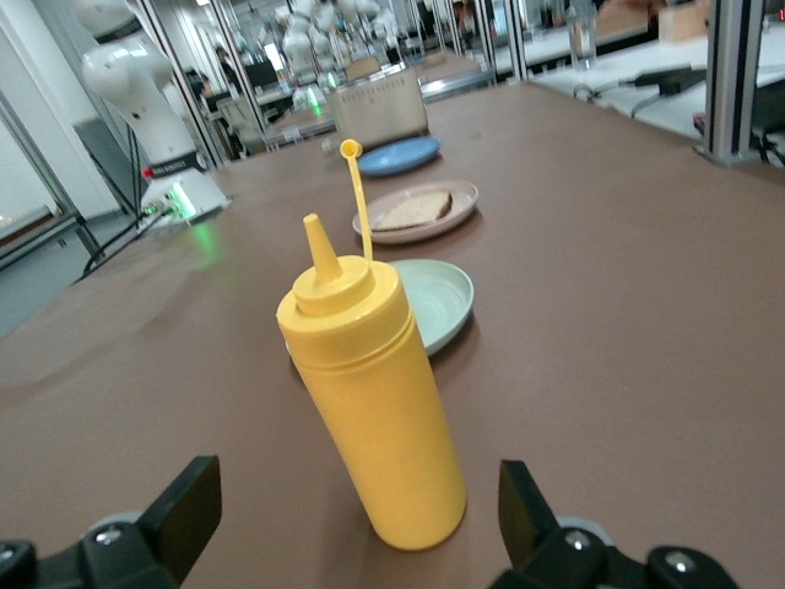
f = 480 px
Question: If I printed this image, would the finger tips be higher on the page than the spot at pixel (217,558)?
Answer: Yes

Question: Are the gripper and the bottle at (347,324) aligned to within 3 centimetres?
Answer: No

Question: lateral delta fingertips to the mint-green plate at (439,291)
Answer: Right by 6.1 centimetres

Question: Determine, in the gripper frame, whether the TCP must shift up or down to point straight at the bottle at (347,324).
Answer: Up

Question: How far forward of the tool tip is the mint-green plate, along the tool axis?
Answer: 35.0 centimetres

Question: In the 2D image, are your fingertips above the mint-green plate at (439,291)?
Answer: No

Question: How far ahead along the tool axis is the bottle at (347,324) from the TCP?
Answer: 4.2 centimetres

